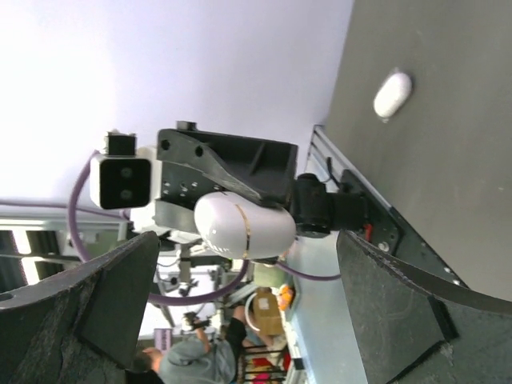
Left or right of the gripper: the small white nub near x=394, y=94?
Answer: right
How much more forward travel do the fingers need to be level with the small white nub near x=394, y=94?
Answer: roughly 29.0 centimeters
